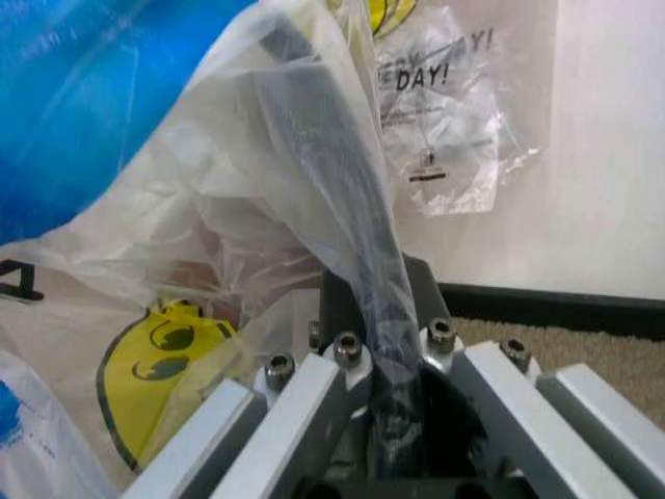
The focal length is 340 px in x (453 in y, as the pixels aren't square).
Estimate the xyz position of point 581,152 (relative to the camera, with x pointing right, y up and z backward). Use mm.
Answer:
(254, 76, -336)

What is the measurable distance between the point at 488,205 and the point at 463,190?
0.028m

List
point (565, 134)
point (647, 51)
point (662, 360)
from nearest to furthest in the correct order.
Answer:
point (647, 51) < point (565, 134) < point (662, 360)

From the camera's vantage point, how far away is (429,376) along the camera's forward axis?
0.091 meters

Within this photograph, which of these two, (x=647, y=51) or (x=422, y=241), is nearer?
(x=647, y=51)

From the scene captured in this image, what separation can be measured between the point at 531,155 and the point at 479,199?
0.061 metres

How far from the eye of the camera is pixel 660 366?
0.390 m

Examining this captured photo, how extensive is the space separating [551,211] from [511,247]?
0.056 m

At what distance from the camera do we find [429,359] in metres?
0.091

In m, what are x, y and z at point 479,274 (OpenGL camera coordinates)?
(0.203, -0.023, -0.455)

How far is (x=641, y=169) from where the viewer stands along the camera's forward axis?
326mm

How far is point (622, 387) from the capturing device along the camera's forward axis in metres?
0.390

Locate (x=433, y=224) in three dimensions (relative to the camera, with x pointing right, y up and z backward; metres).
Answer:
(0.136, 0.027, -0.439)

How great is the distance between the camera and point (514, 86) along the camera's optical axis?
314 mm

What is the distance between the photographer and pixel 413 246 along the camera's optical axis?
469 mm

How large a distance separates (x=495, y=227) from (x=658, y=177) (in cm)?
14.9

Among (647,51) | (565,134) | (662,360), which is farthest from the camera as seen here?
(662,360)

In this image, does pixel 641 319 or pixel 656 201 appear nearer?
pixel 656 201

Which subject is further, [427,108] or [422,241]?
[422,241]

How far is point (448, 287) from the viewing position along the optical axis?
48.2 centimetres

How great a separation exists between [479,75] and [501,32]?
0.031 meters

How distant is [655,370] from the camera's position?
0.389m
